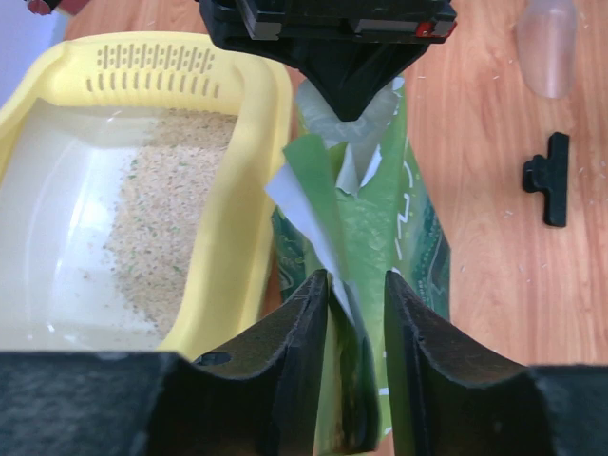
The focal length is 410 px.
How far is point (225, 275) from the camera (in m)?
0.306
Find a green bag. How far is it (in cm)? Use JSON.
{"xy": [355, 220], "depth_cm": 20.0}
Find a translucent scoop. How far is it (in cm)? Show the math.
Location: (548, 23)
Opposite edges: (519, 49), (574, 49)
Apparent size = 574 - 519 = 55 px
True size: about 5.7 cm
Depth = focal length * true size / apparent size = 410 * 5.7 / 55 = 42.5 cm
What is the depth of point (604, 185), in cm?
41.7
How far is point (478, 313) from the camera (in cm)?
39.8
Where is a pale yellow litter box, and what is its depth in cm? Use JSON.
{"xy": [39, 170], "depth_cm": 42.5}
